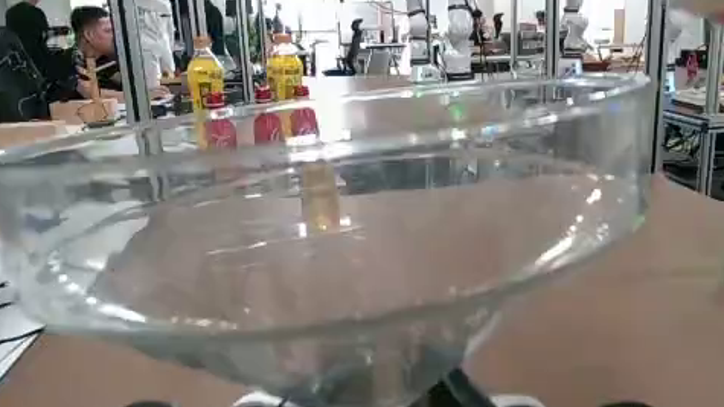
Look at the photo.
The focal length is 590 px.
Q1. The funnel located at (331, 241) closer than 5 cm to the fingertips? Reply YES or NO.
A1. NO

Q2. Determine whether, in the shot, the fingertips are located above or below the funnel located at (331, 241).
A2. below

